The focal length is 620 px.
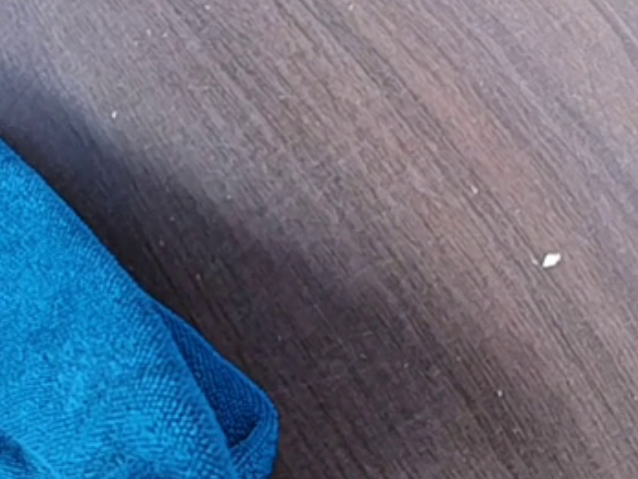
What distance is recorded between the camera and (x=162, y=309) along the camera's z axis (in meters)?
0.156

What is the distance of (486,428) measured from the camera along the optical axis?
0.149 m

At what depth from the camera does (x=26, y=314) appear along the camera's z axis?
13.7 cm

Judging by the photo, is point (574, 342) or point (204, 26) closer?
point (574, 342)

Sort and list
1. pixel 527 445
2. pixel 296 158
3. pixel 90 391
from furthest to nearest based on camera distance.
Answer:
1. pixel 296 158
2. pixel 527 445
3. pixel 90 391

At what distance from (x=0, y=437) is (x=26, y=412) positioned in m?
0.015

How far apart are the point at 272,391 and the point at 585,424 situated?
0.083 meters

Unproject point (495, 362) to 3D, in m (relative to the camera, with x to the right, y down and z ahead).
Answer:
(0.045, 0.030, 0.152)

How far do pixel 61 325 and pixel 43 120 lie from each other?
82 millimetres

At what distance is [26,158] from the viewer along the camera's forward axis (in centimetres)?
18.1

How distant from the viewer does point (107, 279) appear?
0.135m

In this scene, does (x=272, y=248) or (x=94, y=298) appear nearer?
(x=94, y=298)

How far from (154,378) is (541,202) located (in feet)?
0.351

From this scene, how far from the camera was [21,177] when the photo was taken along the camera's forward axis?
15.2cm

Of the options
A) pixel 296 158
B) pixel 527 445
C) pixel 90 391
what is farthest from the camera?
pixel 296 158

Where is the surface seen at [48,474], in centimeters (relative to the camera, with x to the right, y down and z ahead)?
(-6.1, 5.3, 12.5)

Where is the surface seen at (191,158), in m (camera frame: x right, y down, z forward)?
(-0.036, -0.023, 0.173)

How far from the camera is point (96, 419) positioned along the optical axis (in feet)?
0.401

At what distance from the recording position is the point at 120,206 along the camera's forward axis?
0.173 metres

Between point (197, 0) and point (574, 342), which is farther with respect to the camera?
point (197, 0)

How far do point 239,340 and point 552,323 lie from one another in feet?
0.270

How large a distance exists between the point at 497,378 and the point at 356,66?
92mm

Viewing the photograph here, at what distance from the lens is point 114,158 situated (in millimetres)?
177
